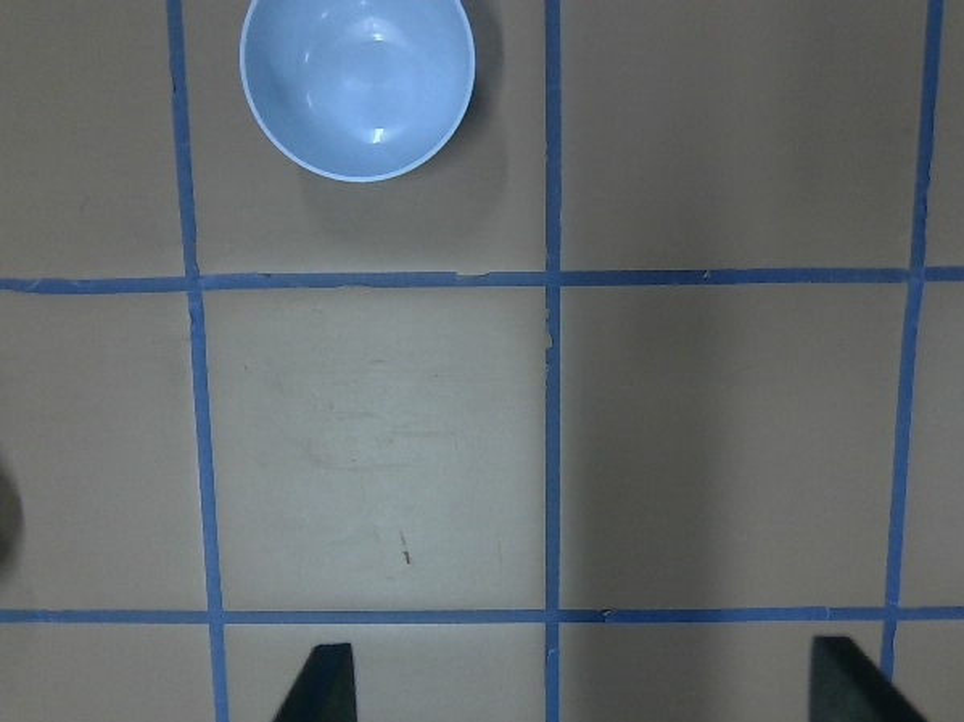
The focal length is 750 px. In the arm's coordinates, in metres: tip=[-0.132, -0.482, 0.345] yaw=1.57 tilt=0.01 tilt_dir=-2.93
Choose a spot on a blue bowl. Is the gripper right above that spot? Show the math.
Blue bowl: pixel (356, 84)
Going straight down, the gripper lands at: (543, 420)
Offset right in the image ≈ -0.114 m
Offset up in the image ≈ 0.222 m
Image right, in the arm's axes = (cos(yaw), sin(yaw)) = (cos(1.57), sin(1.57)) = (0.001, 1.000)
Image up, in the arm's axes = (-sin(yaw), cos(yaw)) = (-1.000, 0.001)
Move = offset right * image right + offset up * image up = -0.114 * (0.001, 1.000) + 0.222 * (-1.000, 0.001) = (-0.222, -0.114) m
Target = tip + move = (-0.132, -0.482) + (-0.222, -0.114) = (-0.354, -0.596) m
Length of the move = sqrt((-0.222)^2 + (-0.114)^2) = 0.250 m
Lined up (within 0.02 m)? 0.250 >= 0.02, so no
